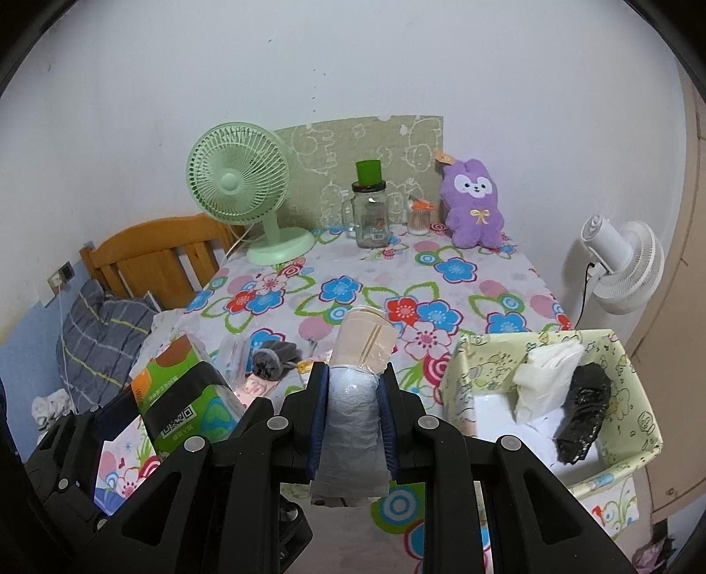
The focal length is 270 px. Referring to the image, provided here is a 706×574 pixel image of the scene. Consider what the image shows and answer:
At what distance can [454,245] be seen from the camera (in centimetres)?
56.4

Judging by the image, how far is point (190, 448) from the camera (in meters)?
0.062

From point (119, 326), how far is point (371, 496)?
105.9 centimetres

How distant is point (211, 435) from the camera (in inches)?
3.99

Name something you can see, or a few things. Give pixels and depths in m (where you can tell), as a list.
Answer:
- rolled grey sock (274, 360): 0.313 m
- clear packet (234, 357)
- pink packet (256, 386): 0.320 m
- glass jar (371, 216)
- small cotton-swab holder (418, 218): 0.597 m
- patterned box (459, 379): 0.197 m

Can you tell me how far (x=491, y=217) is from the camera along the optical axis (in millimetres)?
513

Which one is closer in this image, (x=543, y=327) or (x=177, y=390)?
(x=177, y=390)

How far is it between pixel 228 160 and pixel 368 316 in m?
0.445

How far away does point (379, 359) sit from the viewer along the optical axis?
0.374ft

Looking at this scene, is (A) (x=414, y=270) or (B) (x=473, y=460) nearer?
(B) (x=473, y=460)

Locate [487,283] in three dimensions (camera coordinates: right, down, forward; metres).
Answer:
(0.245, -0.035, 0.444)

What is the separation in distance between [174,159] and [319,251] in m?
0.553

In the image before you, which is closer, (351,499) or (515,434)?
(351,499)

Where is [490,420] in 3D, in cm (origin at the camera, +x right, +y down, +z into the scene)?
(14.8, 12.5, 24.3)

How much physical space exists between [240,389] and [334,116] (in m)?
0.604

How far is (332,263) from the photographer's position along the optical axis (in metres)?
0.555

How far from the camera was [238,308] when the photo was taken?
0.472 meters

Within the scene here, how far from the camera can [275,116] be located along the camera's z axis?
1.774 ft
